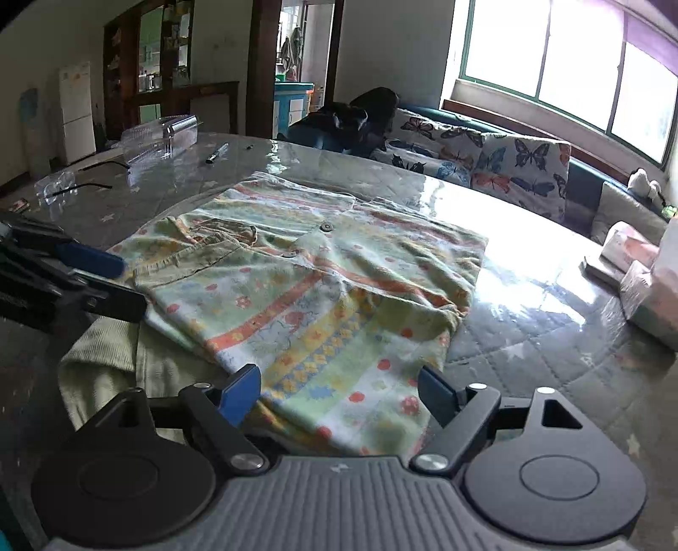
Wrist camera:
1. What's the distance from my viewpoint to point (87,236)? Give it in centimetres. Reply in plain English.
The distance between the lens and point (87,236) is 29.6cm.
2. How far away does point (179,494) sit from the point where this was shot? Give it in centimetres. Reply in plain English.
In this image, the depth of point (179,494) is roughly 4.3cm.
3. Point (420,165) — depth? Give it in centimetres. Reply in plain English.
From where the picture was taken, point (420,165) is about 160.7cm away.
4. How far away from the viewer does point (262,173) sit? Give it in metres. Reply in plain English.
From the viewpoint of this photo, point (262,173) is 0.442m away.
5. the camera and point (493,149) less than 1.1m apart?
No
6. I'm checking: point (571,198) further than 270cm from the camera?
No
